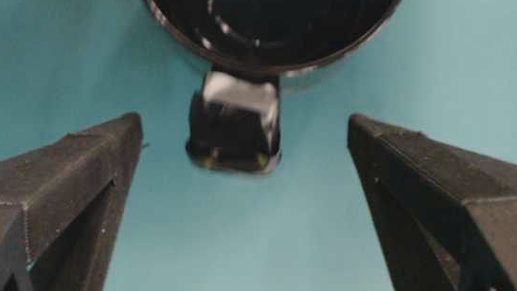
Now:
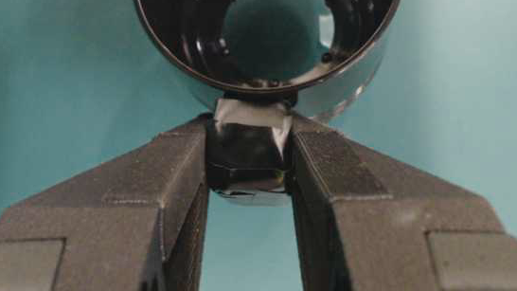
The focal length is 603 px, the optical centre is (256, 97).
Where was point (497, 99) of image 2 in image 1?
out of view
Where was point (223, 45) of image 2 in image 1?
moved
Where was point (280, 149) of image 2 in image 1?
moved
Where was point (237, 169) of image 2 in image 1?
moved
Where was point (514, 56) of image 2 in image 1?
out of view
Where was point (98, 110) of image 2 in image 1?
out of view
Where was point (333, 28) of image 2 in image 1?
moved
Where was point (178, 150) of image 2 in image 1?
on the gripper
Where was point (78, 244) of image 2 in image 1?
on the gripper
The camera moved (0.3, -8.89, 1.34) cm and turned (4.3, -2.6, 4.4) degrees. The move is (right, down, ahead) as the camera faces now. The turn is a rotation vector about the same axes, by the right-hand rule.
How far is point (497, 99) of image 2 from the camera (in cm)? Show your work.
In image 1: out of view, so can't triangulate
Estimated depth ≈ 21.1 cm
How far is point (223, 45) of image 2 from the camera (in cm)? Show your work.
In image 1: it moved, so can't triangulate
Estimated depth ≈ 18.5 cm
